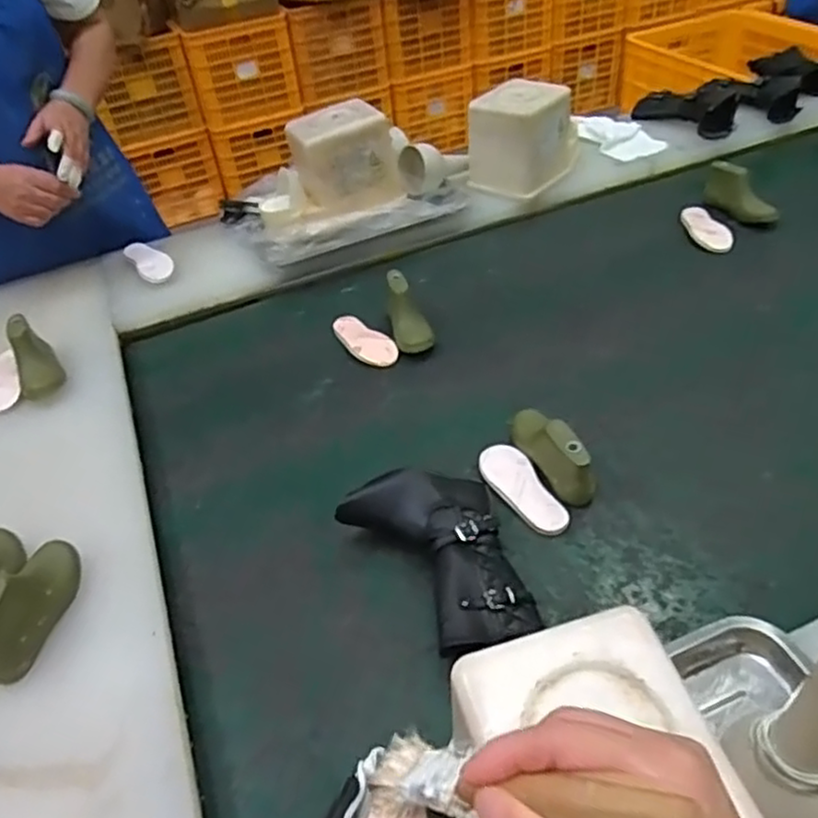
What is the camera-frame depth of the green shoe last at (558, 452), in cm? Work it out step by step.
Edge pixels: (519, 410), (592, 499)
Actual size across the view ≈ 13.2 cm
Size in pixels = √((592 − 519)² + (499 − 410)²) = 115 px
Focal length ≈ 690 px
Depth = focal length × actual size / size in pixels = 690 × 13.2 / 115 = 79.2 cm
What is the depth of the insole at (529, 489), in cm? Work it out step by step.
Edge pixels: (484, 449), (565, 530)
Actual size across the view ≈ 13.3 cm
Size in pixels = √((565 − 484)² + (530 − 449)²) = 115 px
Depth = focal length × actual size / size in pixels = 690 × 13.3 / 115 = 79.8 cm
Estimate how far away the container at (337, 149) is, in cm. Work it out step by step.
Edge pixels: (332, 105), (360, 210)
Actual size across the view ≈ 18.9 cm
Size in pixels = √((360 − 332)² + (210 − 105)²) = 109 px
Depth = focal length × actual size / size in pixels = 690 × 18.9 / 109 = 119.6 cm
